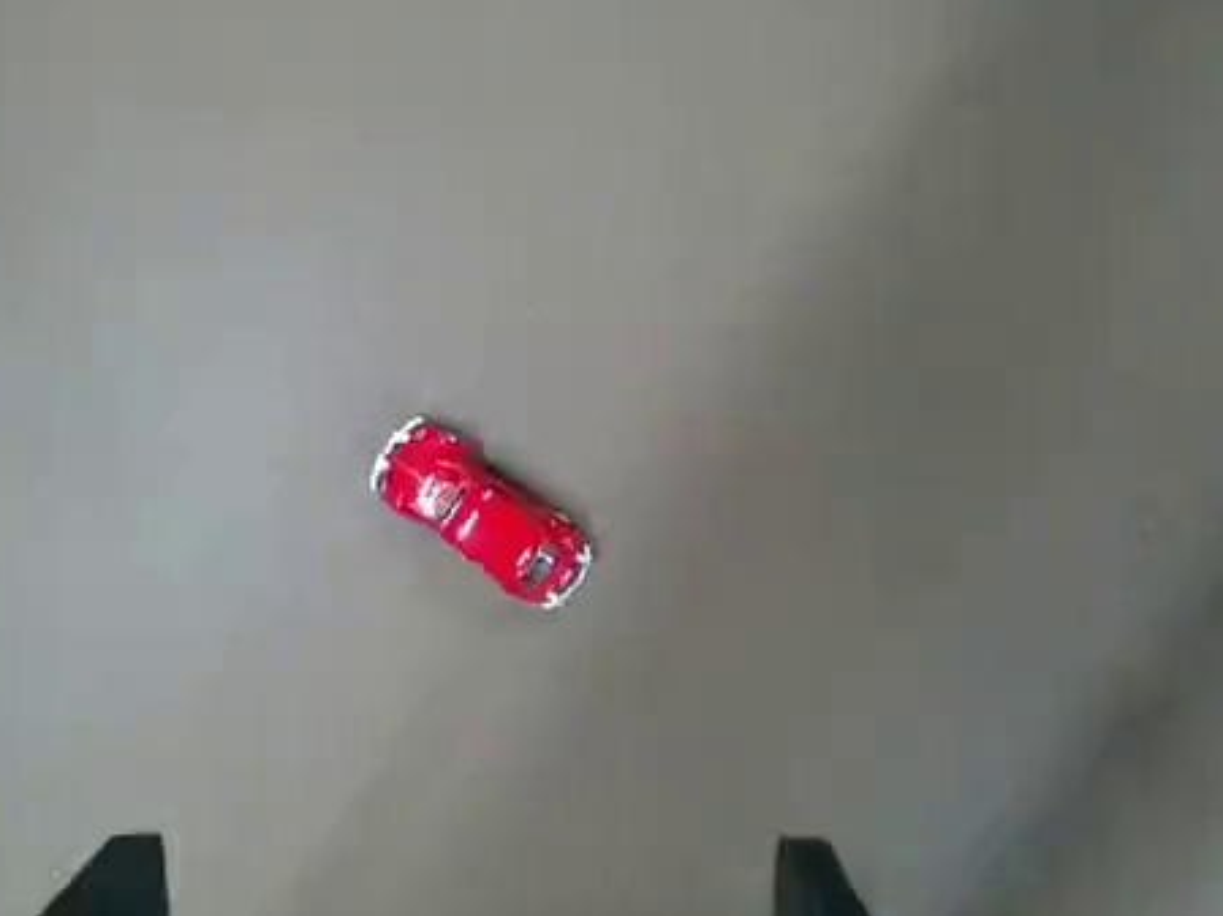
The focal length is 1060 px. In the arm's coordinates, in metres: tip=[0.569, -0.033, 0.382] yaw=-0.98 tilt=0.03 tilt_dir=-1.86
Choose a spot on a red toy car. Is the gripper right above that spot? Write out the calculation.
Red toy car: pixel (433, 477)
Where the gripper would land: (514, 507)
Error right in the picture ≈ -0.039 m
Error up in the picture ≈ 0.015 m
Picture right, in the arm's axes = (cos(yaw), sin(yaw)) = (cos(-0.98), sin(-0.98)) = (0.557, -0.830)
Picture up, in the arm's axes = (-sin(yaw), cos(yaw)) = (0.830, 0.557)
Move = error right × picture right + error up × picture up = -0.039 × (0.557, -0.830) + 0.015 × (0.830, 0.557) = (-0.009, 0.041) m
Goal = tip + move = (0.569, -0.033) + (-0.009, 0.041) = (0.560, 0.008) m
Distance to move = √((-0.009)² + 0.041²) = 0.042 m
Lined up (within 0.02 m)? 0.042 ≥ 0.02, so no
